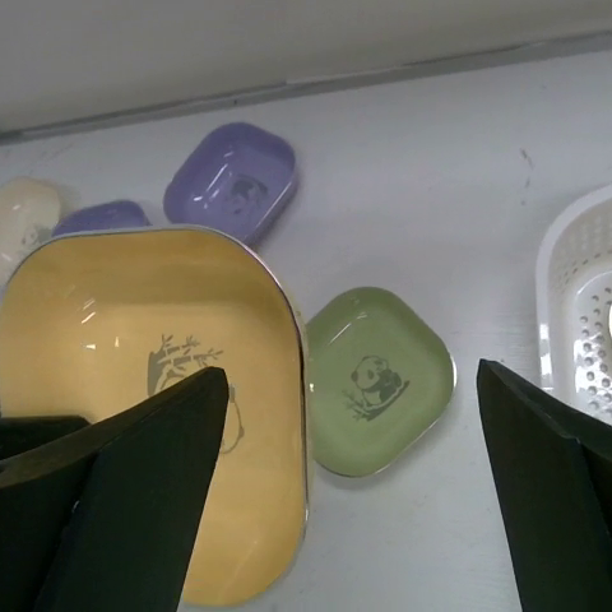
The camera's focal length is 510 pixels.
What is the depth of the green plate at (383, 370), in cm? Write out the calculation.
Real span ≈ 13.7 cm
Opposite edges: (309, 325), (415, 439)
Apparent span = sqrt((415 - 309)^2 + (439 - 325)^2) = 156 px
Depth = focal length * real span / apparent span = 510 * 13.7 / 156 = 44.8 cm
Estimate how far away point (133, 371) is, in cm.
22.9
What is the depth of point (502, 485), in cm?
12.4
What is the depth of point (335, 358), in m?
0.467
